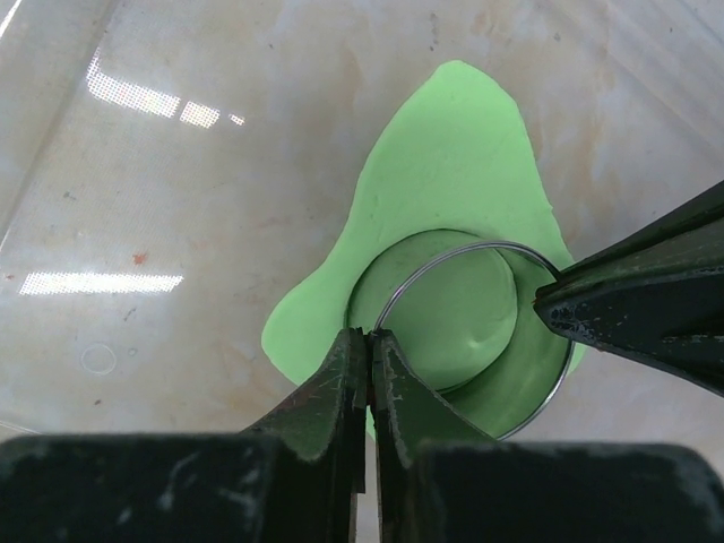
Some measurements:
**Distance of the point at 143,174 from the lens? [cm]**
It's about 15.0 cm away.

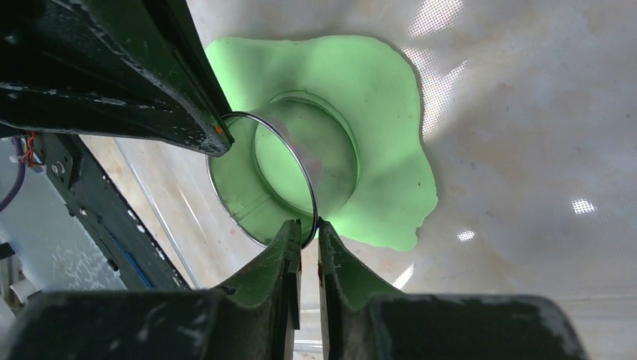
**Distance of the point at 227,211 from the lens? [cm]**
It's about 17.1 cm away.

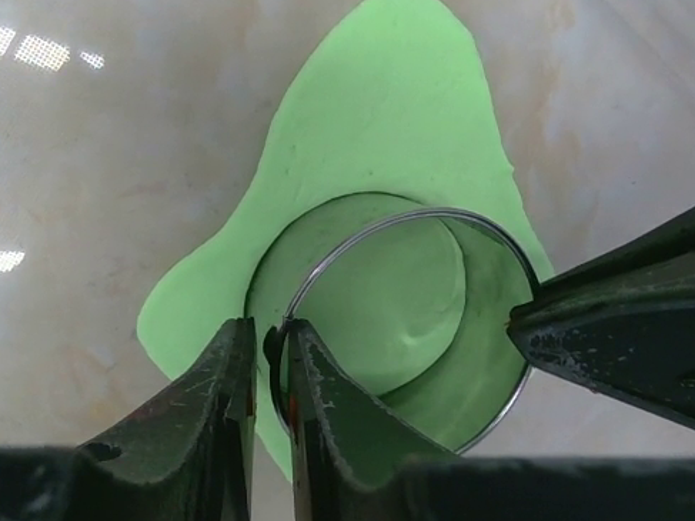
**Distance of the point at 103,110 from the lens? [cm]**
It's about 14.3 cm away.

